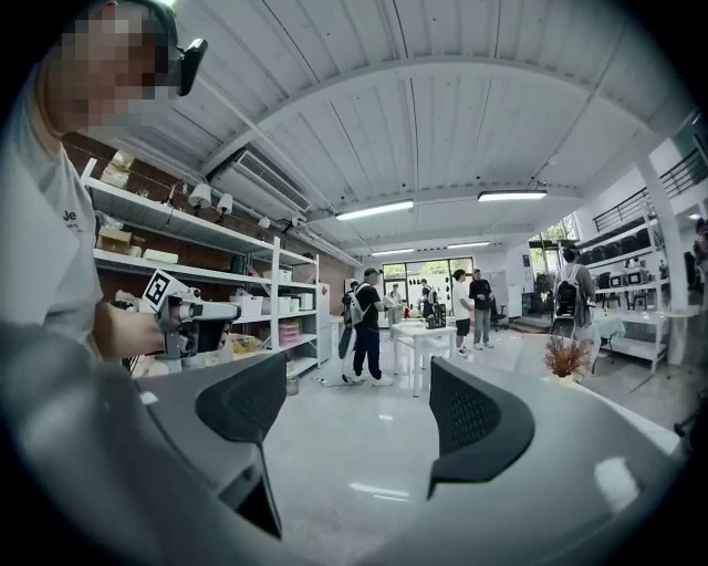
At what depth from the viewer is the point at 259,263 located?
257.9cm

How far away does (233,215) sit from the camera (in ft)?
6.69

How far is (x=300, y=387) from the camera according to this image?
6.540 ft

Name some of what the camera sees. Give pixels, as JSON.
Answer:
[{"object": "twigs", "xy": [566, 358]}]

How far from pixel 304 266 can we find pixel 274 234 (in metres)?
1.02

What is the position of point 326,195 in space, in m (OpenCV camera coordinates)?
(-0.461, -1.375, 2.606)

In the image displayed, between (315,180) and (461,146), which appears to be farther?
(315,180)

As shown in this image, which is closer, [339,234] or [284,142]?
[284,142]

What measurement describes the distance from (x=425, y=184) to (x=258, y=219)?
108.20 inches

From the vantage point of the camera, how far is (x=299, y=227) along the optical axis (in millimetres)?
2934

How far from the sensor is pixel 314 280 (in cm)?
315.5

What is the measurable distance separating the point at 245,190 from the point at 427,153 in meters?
2.35

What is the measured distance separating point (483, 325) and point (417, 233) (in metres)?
2.78

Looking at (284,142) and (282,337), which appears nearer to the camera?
(284,142)

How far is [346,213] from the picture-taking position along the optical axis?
247.5 cm

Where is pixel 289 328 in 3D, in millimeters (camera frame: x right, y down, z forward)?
(-873, 693, 2096)

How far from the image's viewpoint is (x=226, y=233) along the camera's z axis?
1374 millimetres

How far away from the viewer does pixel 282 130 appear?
134.8 cm
